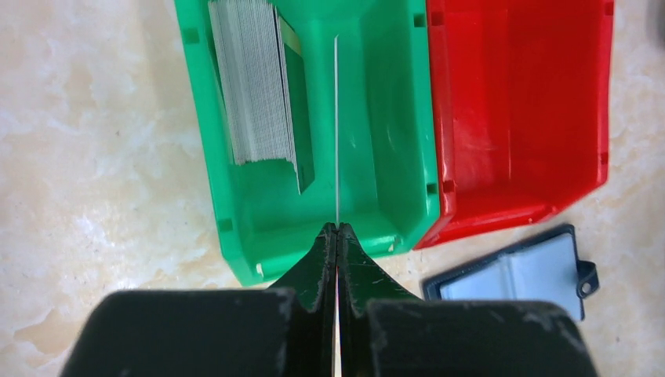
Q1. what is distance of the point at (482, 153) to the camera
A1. 279 mm

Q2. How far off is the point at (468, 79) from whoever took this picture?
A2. 265 mm

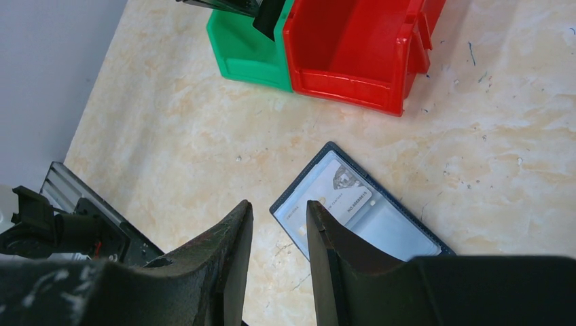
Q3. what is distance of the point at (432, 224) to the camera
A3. 246 mm

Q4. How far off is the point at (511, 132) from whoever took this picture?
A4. 230 mm

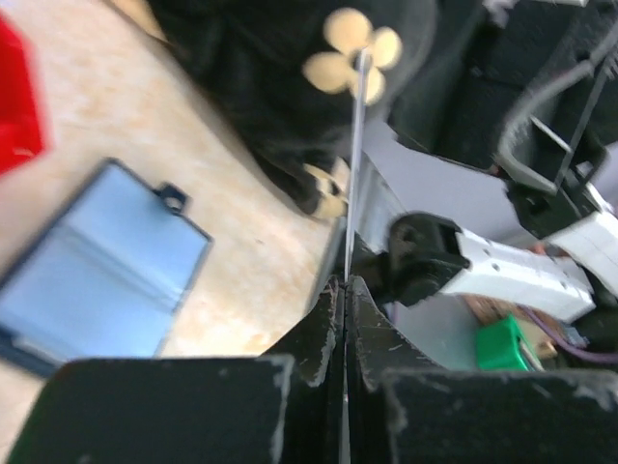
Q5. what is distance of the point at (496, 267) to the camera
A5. 434 mm

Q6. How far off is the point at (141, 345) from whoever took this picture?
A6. 285 mm

